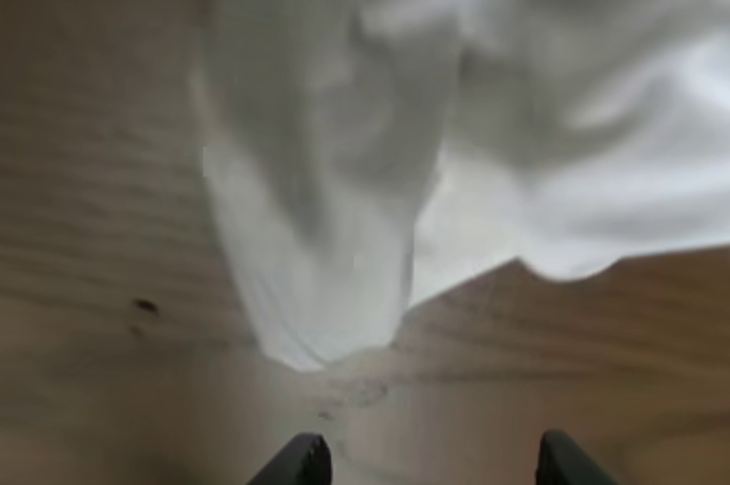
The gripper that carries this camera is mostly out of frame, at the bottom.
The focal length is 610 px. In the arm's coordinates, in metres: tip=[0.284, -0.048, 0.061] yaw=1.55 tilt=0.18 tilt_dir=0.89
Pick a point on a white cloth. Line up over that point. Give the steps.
White cloth: pixel (567, 87)
Where the gripper would land: (377, 248)
Error right in the image ≈ 0.042 m
Error up in the image ≈ 0.038 m
Image right, in the arm's axes = (cos(yaw), sin(yaw)) = (cos(1.55), sin(1.55)) = (0.021, 1.000)
Image up, in the arm's axes = (-sin(yaw), cos(yaw)) = (-1.000, 0.021)
Move = error right × image right + error up × image up = 0.042 × (0.021, 1.000) + 0.038 × (-1.000, 0.021) = (-0.037, 0.043) m
Target = tip + move = (0.284, -0.048) + (-0.037, 0.043) = (0.247, -0.005) m
Distance to move = √((-0.037)² + 0.043²) = 0.057 m
Lined up to begin with (within 0.02 m)? 0.057 ≥ 0.02, so no
